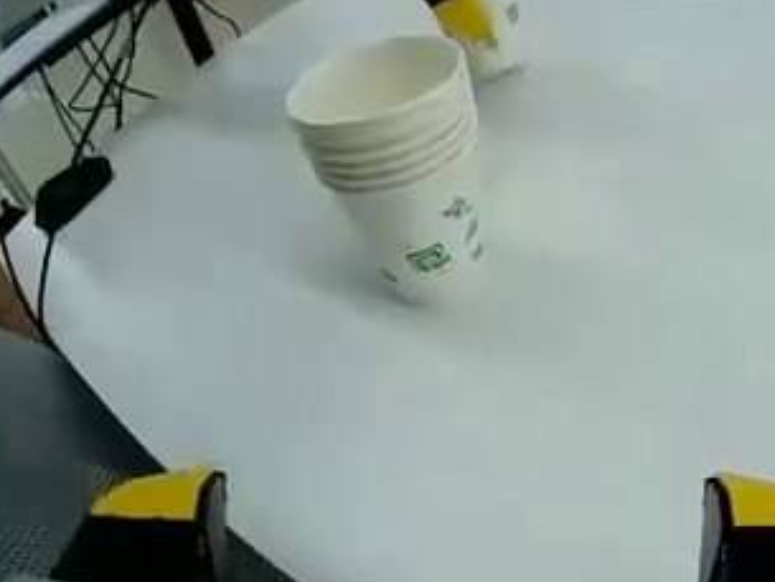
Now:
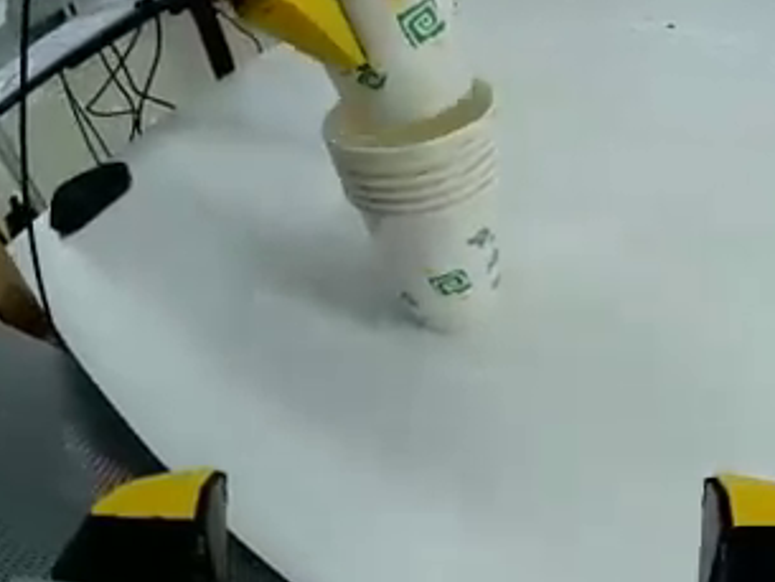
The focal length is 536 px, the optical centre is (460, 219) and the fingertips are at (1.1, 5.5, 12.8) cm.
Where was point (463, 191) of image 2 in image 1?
[433, 162]
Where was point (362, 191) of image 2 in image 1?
[332, 169]
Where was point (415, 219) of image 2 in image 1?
[388, 194]
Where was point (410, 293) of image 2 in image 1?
[390, 271]
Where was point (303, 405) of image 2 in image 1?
[291, 390]
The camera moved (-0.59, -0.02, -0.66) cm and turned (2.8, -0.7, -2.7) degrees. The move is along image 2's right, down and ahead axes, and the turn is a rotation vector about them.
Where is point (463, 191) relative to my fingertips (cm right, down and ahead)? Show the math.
In image 1: (433, 162)
Lens distortion: too large to triangulate
Depth by eye ~ 21.2 cm
Right of the camera = (x - centre x) * depth / focal length = (463 - 460) * 21.2 / 536 = 0.1 cm
Down from the camera = (y - centre y) * depth / focal length = (191 - 219) * 21.2 / 536 = -1.1 cm
Offset = (right, down, depth) - fingertips = (0.1, -1.1, 21.2) - (1.1, 5.5, 12.8) = (-1.0, -6.6, 8.4) cm
Would closing now pinch that exact spot? no
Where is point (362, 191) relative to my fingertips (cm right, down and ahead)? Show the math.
In image 1: (332, 169)
Lens distortion: too large to triangulate
Depth by eye ~ 21.4 cm
Right of the camera = (x - centre x) * depth / focal length = (362 - 460) * 21.4 / 536 = -3.9 cm
Down from the camera = (y - centre y) * depth / focal length = (191 - 219) * 21.4 / 536 = -1.1 cm
Offset = (right, down, depth) - fingertips = (-3.9, -1.1, 21.4) - (1.1, 5.5, 12.8) = (-5.0, -6.6, 8.6) cm
Would closing now pinch that exact spot? no
